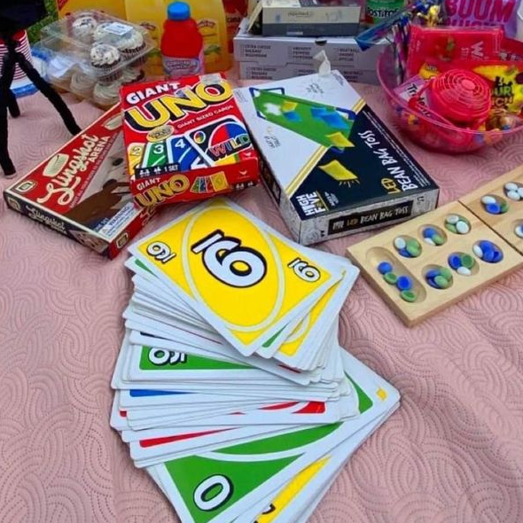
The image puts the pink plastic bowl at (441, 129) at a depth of 1.71 m.
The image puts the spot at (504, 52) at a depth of 1.77 m.
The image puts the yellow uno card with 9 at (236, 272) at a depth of 1.52 m.
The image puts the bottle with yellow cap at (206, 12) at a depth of 1.96 m.
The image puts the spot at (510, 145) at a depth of 1.78 m.
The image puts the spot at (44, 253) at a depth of 1.62 m.
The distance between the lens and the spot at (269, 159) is 1.66 m.
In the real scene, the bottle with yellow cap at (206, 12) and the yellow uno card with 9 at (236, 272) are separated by 0.67 m, point to point.
